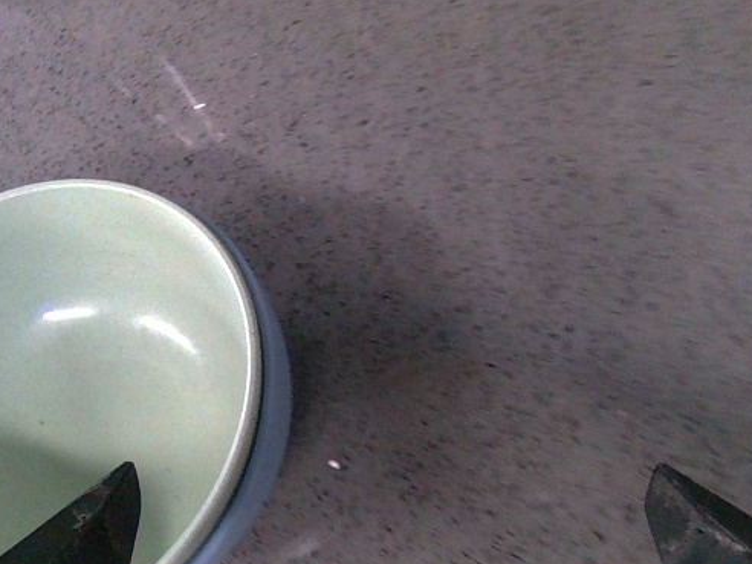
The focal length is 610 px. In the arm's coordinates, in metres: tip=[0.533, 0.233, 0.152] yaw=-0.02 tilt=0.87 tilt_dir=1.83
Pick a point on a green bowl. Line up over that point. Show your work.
Green bowl: at (63, 335)
Going straight down, the gripper lands at: (453, 508)
Error right in the picture ≈ -0.131 m
Error up in the picture ≈ 0.057 m
Picture right, in the arm's axes = (cos(yaw), sin(yaw)) = (cos(-0.02), sin(-0.02)) = (1.000, -0.020)
Picture up, in the arm's axes = (-sin(yaw), cos(yaw)) = (0.020, 1.000)
Move = error right * picture right + error up * picture up = -0.131 * (1.000, -0.020) + 0.057 * (0.020, 1.000) = (-0.130, 0.060) m
Goal = tip + move = (0.533, 0.233) + (-0.130, 0.060) = (0.403, 0.293) m
Distance to move = sqrt((-0.130)^2 + 0.060^2) = 0.143 m
Already lined up (within 0.02 m)? 0.143 >= 0.02, so no
